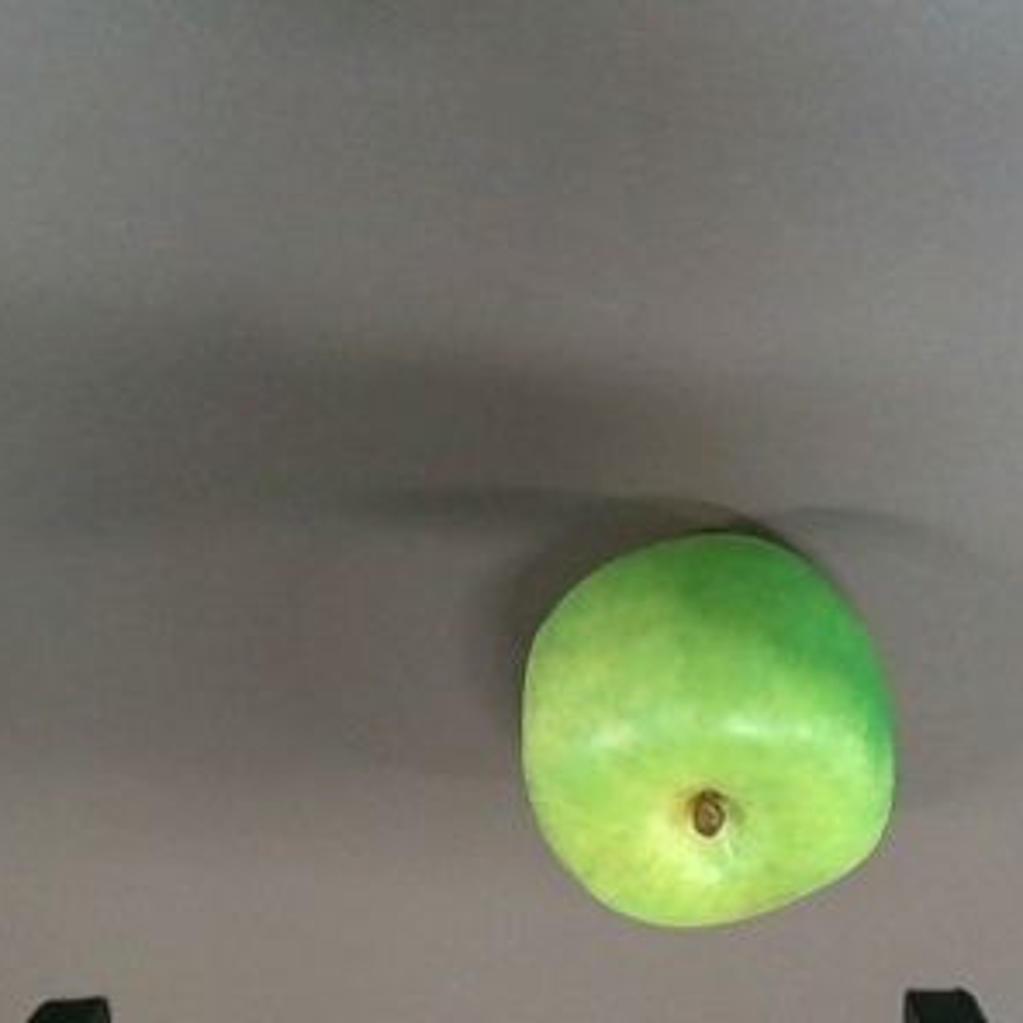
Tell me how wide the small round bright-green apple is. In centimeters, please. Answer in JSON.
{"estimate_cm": 7.7}
